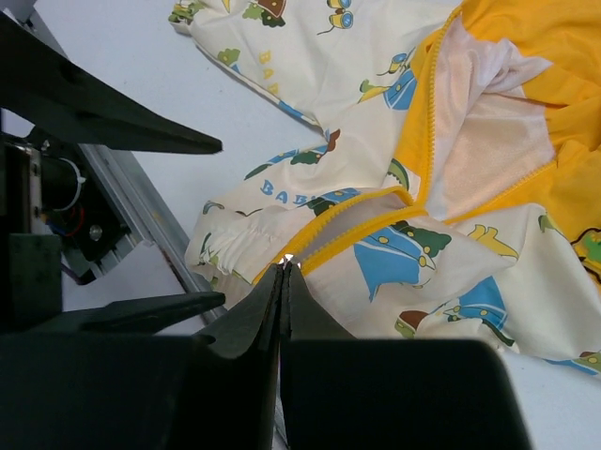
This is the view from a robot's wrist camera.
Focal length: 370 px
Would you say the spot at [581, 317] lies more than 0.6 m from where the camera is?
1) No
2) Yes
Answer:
1) No
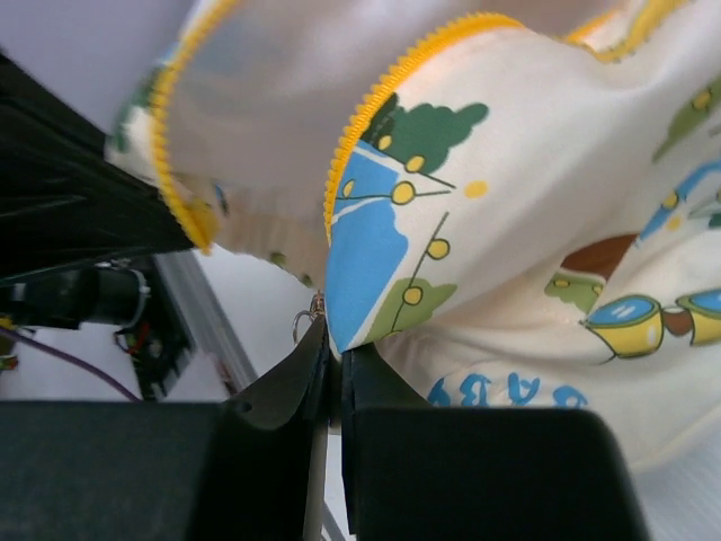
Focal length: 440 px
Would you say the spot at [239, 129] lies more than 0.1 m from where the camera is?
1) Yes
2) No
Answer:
1) Yes
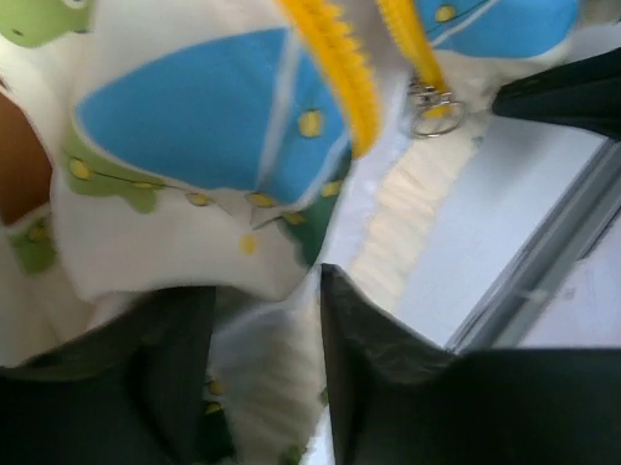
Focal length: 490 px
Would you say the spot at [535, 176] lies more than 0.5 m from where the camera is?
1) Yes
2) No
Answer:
2) No
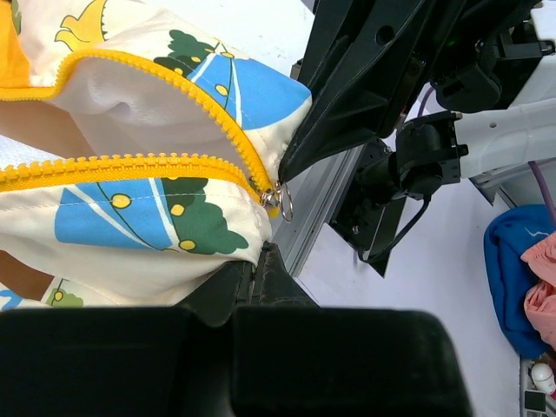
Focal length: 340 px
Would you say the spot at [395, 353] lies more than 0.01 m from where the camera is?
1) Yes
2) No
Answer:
1) Yes
